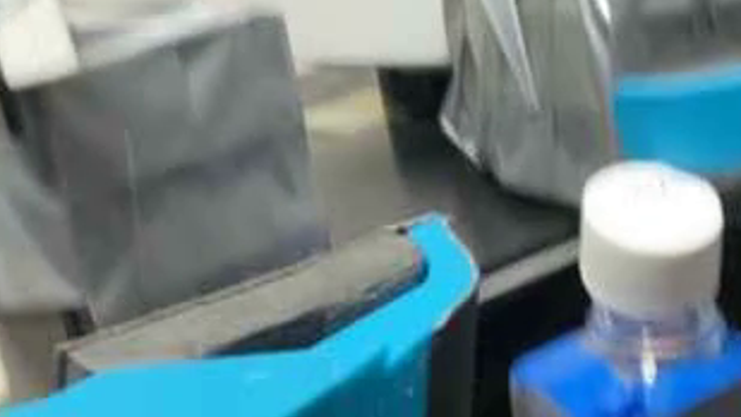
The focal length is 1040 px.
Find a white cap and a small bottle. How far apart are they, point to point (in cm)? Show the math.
White cap: pixel (653, 238), depth ≈ 28.6 cm
Small bottle: pixel (639, 336), depth ≈ 30.6 cm
Gap in the image plane ≈ 3.1 cm
Depth gap = 30.6 − 28.6 = 2.0 cm
Total distance = √(gap in the image plane² + depth gap²) = √(3.1² + 2.0²) = 3.7 cm
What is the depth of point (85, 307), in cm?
31.5
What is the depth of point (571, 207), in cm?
43.4
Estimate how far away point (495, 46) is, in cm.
45.4
